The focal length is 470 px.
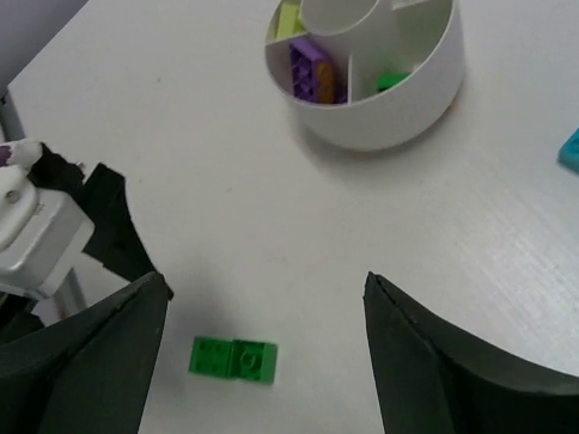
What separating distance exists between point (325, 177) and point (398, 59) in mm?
119

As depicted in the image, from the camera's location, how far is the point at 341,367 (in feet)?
1.193

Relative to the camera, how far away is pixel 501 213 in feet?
1.153

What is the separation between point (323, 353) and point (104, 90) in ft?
1.505

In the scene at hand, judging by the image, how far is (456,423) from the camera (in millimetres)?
72

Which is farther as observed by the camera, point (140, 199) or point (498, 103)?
point (140, 199)

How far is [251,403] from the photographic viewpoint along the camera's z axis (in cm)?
38.5

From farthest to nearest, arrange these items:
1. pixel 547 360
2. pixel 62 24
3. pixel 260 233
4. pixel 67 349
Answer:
pixel 62 24 → pixel 260 233 → pixel 547 360 → pixel 67 349

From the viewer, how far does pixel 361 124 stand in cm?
35.0

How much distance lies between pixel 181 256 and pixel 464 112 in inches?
11.59

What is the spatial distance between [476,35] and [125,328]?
40.5 cm

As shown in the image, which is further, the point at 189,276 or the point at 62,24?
the point at 62,24

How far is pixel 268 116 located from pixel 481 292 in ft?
0.873

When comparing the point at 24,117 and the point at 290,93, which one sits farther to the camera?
the point at 24,117

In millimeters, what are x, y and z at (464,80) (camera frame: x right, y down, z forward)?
(149, -116, 401)

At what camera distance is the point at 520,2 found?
0.402m

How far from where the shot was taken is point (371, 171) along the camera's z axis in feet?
1.345

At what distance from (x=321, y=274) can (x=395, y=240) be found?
68 mm

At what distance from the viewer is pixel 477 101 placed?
389mm

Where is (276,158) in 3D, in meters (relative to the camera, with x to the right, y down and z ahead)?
(-0.012, -0.057, 0.459)

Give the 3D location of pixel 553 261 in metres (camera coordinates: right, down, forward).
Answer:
(0.184, 0.031, 0.326)

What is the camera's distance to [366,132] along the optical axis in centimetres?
36.0

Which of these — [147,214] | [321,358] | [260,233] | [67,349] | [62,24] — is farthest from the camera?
[62,24]
